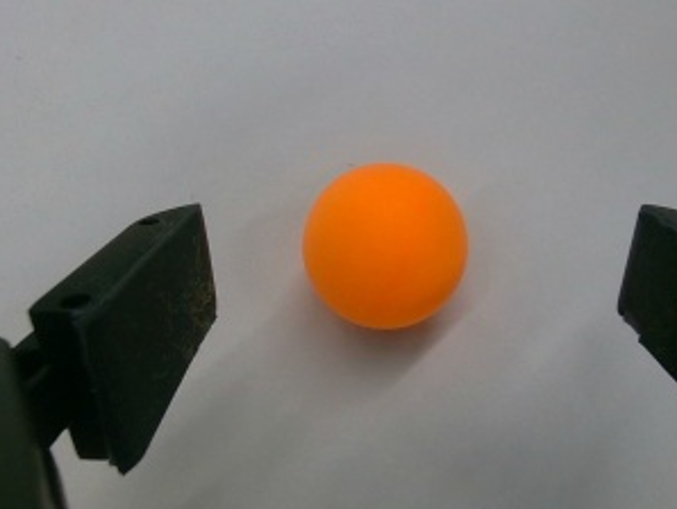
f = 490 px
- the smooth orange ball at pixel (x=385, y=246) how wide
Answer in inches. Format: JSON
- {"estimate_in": 1.5}
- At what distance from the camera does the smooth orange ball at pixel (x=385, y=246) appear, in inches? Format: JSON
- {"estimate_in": 4.2}
